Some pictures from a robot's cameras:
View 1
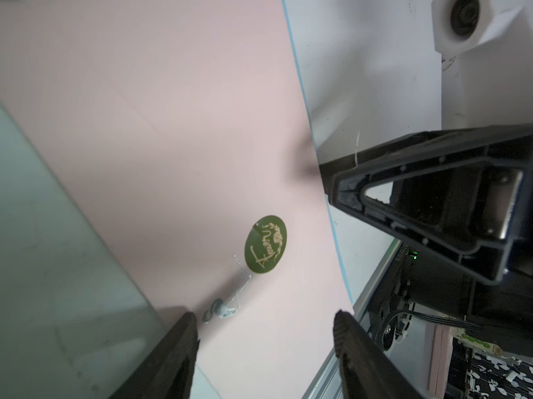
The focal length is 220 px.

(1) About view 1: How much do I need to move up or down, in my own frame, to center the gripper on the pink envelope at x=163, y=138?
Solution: up 6.9 cm
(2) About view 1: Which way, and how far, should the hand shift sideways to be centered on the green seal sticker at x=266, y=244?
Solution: left 0.3 cm
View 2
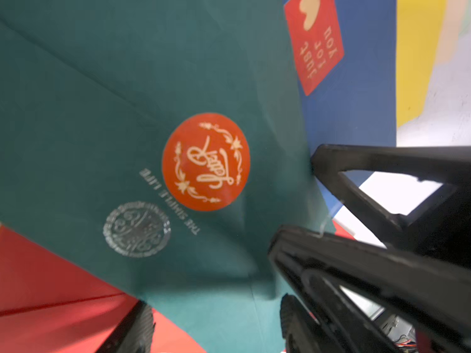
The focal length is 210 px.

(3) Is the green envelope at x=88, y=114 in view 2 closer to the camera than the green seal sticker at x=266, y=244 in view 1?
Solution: yes
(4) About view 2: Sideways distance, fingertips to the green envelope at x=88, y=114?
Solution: left 4.0 cm
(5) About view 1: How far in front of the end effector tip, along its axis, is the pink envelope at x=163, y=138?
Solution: 1.9 cm
